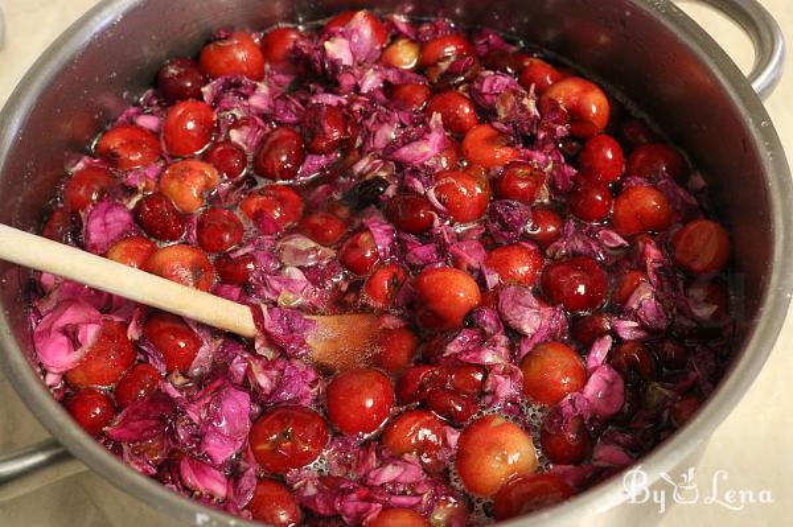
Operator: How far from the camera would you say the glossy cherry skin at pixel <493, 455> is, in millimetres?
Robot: 370 millimetres.
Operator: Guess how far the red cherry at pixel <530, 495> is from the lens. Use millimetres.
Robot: 354 millimetres.
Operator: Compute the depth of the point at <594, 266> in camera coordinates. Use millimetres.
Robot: 416 millimetres.
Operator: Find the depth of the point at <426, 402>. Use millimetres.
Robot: 388 millimetres.
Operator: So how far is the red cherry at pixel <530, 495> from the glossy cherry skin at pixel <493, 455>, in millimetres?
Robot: 21 millimetres.
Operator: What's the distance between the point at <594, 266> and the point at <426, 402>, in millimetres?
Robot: 75 millimetres.
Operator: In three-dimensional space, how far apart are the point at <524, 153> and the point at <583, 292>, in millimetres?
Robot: 62 millimetres.
